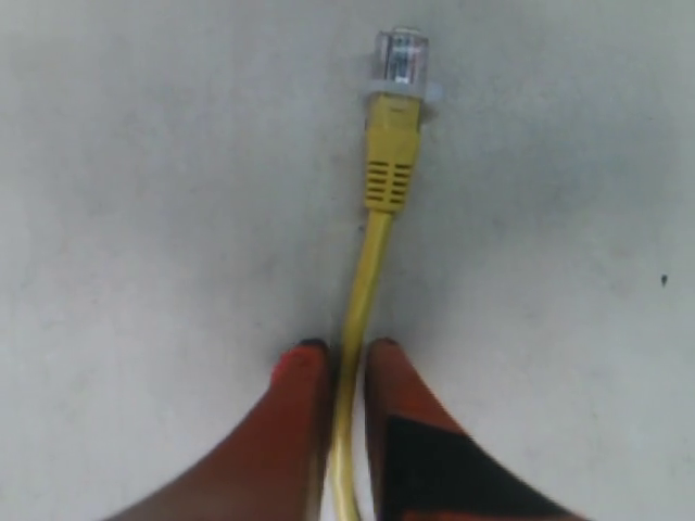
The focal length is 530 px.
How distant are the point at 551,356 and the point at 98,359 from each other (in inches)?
4.12

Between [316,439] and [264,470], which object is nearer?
[264,470]

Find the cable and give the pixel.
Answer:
[375,250]

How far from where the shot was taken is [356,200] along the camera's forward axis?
0.125 meters

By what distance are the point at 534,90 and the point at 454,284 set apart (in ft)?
0.162

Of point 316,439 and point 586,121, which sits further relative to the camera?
point 586,121

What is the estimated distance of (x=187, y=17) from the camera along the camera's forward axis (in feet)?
0.408

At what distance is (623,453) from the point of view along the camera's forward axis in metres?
0.126

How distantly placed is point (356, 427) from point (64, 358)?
0.068m

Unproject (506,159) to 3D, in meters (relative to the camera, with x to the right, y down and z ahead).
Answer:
(0.038, -0.018, 0.126)

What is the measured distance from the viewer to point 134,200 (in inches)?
4.87

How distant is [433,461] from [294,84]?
0.087m

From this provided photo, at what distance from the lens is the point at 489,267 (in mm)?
126

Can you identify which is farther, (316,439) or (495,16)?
(495,16)

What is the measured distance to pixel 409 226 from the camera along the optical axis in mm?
125

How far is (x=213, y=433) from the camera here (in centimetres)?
12.4

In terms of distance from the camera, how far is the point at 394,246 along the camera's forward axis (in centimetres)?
12.5

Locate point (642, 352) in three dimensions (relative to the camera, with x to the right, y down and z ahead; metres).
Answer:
(0.069, 0.027, 0.126)
